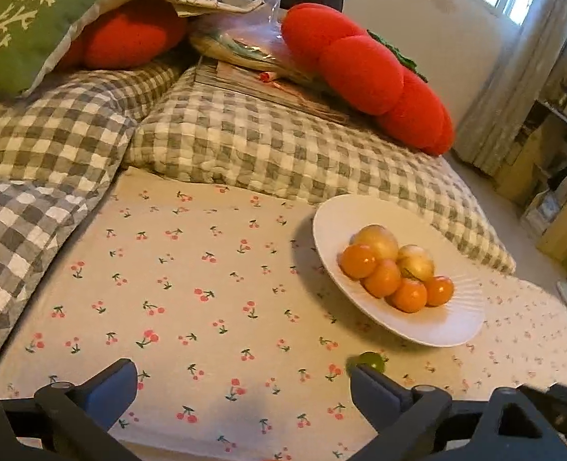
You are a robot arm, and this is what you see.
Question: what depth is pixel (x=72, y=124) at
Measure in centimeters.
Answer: ~33.5 centimeters

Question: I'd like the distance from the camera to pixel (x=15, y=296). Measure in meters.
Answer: ~0.211 meters

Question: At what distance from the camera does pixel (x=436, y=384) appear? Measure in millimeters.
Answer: ~317 millimeters

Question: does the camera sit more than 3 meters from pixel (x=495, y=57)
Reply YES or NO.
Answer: NO

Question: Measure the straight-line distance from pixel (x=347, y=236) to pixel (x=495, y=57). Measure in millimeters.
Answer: ~2478 millimeters

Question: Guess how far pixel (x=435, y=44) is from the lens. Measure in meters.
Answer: ~2.080 meters

